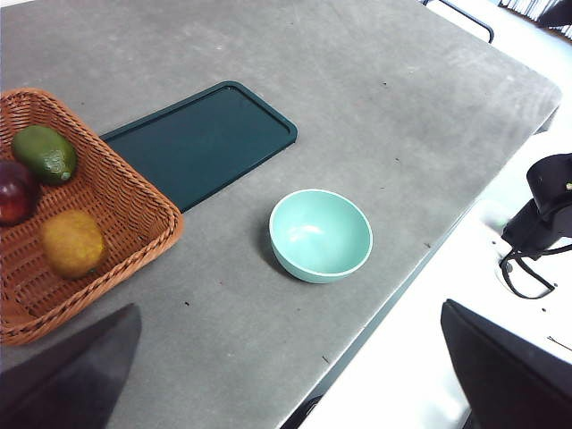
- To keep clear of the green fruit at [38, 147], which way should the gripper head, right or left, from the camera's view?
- Right.
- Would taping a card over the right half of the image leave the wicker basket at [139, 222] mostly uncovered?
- Yes.
